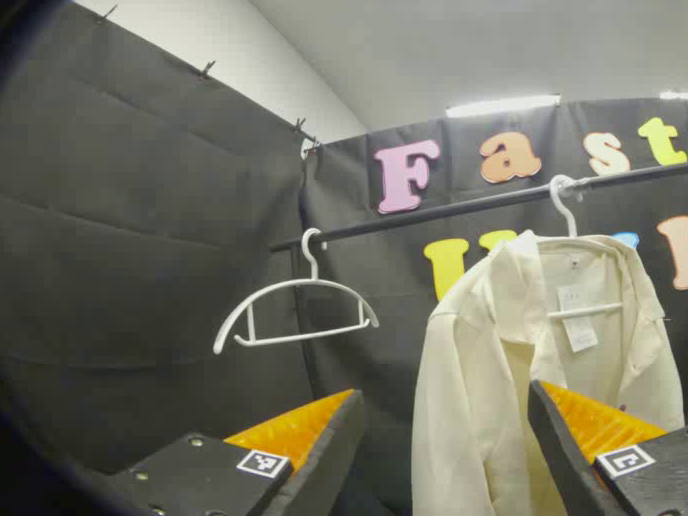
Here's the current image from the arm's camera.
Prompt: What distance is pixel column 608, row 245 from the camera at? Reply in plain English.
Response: From where the picture was taken, pixel column 608, row 245 is about 33.1 cm away.

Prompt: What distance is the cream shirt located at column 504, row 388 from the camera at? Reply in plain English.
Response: The camera sees the cream shirt located at column 504, row 388 at a depth of 23.5 cm.

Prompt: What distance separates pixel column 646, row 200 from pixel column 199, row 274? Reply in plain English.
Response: The distance from pixel column 646, row 200 to pixel column 199, row 274 is 147.4 cm.

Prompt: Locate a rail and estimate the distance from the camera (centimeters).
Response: column 654, row 170, 24.9 cm

